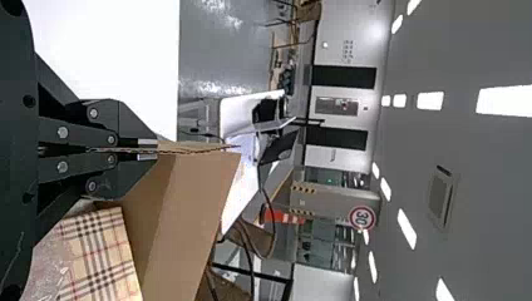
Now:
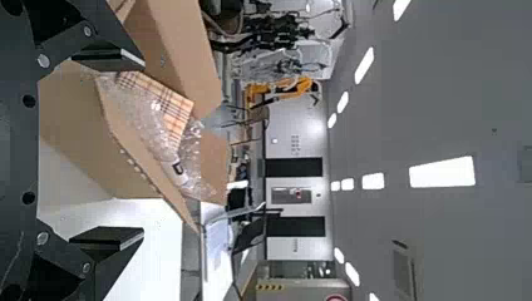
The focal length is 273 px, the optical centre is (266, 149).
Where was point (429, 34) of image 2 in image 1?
out of view
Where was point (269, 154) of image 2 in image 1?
[317, 60]
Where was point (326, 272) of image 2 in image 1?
[360, 183]
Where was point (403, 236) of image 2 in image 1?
[449, 164]
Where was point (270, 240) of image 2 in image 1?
[309, 147]
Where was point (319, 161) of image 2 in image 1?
[373, 71]
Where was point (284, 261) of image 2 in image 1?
[319, 168]
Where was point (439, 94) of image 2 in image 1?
out of view
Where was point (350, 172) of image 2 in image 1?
[405, 88]
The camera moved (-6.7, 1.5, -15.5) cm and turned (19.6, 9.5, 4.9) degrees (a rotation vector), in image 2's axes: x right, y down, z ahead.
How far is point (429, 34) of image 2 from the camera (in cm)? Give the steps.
In image 1: out of view, so can't triangulate
Estimated depth ≈ 306.2 cm
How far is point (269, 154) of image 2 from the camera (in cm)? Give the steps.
In image 1: (317, 60)
Lens distortion: small
Without the rotation = (317, 60) rotated by (-19.6, -9.5, -4.9) degrees = (266, 155)
Parallax in x = 266 − 269 = -3 px, too small to triangulate
Estimated depth ≈ 1026.4 cm
